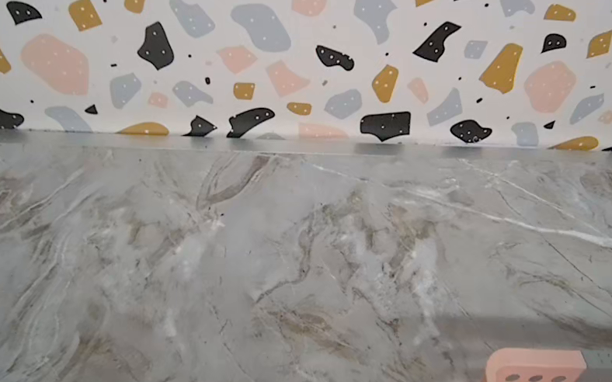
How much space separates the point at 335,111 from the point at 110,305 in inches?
11.37

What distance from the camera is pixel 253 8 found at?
46.2cm

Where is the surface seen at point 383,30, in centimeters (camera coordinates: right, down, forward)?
(7.1, -13.8, 49.7)

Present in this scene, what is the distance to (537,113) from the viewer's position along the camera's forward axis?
0.59 meters

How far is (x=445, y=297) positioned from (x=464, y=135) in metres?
0.22

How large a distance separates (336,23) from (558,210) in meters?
0.28

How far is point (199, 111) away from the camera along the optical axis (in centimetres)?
52.6

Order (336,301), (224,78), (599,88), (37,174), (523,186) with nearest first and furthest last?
(336,301)
(37,174)
(224,78)
(523,186)
(599,88)

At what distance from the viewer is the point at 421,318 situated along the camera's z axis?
41.3 centimetres

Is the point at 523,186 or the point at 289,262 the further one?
the point at 523,186

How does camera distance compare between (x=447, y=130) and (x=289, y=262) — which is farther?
(x=447, y=130)

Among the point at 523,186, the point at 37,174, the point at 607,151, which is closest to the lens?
the point at 37,174

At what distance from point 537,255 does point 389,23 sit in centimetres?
24.0

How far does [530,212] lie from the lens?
0.51 meters

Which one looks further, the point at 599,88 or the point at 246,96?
the point at 599,88

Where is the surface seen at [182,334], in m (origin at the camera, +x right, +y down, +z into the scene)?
(-0.091, 0.098, 0.373)

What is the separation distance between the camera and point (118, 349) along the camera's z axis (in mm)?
358

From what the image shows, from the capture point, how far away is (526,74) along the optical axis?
55.0cm

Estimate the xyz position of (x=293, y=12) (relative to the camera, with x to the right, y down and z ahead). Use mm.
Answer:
(-12, -147, 471)

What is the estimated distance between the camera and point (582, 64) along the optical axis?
0.55m

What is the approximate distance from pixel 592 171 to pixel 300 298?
14.30 inches

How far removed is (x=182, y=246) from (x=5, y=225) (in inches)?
5.60

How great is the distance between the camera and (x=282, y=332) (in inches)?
15.19
